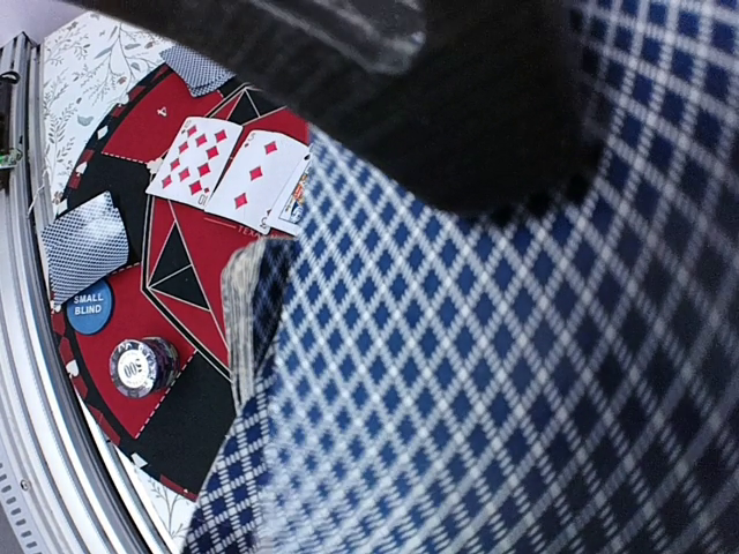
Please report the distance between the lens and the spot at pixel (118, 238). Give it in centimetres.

27.9 cm.

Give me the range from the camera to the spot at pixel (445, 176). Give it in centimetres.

3.5 cm.

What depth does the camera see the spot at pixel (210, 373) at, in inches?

10.3 in.

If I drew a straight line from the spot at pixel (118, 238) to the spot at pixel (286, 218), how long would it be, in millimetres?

147 mm.

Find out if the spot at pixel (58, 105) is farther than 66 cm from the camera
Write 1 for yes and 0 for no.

0

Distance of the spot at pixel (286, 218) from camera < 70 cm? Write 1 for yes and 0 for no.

1

